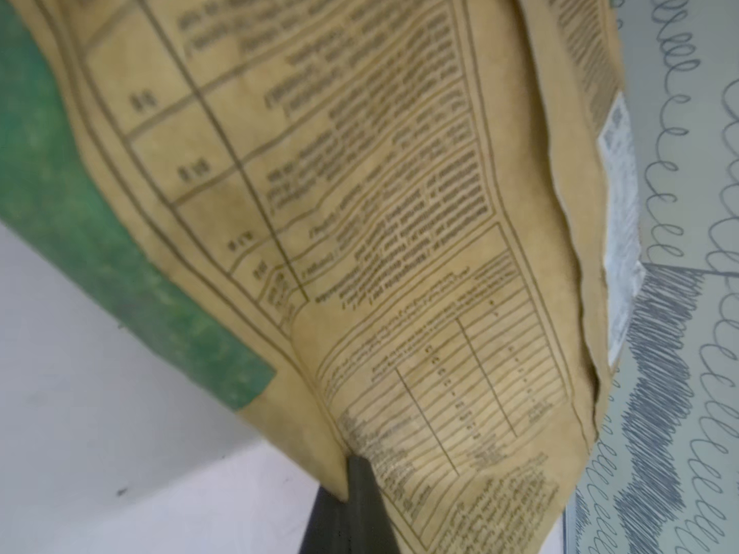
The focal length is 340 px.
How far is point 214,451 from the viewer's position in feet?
0.317

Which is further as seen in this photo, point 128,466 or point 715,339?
point 715,339

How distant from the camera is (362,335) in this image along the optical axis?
0.294ft

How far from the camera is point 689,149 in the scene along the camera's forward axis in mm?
171

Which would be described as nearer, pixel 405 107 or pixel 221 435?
pixel 405 107

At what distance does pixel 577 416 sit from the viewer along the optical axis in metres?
0.128

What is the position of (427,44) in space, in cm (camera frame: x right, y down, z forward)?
(1.2, -4.6, 7.4)

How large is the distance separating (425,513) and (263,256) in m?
0.090

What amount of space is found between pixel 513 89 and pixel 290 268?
68 millimetres

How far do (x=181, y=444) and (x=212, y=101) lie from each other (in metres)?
0.084

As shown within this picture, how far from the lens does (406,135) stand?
0.079 meters

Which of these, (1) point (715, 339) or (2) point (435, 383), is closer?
(2) point (435, 383)

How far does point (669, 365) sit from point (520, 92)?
191 millimetres

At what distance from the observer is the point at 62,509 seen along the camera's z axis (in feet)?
0.257

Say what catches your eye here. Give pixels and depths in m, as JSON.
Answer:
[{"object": "tan bag", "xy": [388, 246], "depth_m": 0.086}]

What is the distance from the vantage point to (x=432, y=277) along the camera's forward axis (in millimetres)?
95

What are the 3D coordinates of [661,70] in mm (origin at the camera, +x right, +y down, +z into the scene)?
(134, -89, 171)

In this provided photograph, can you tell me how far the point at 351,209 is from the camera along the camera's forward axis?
0.254 feet
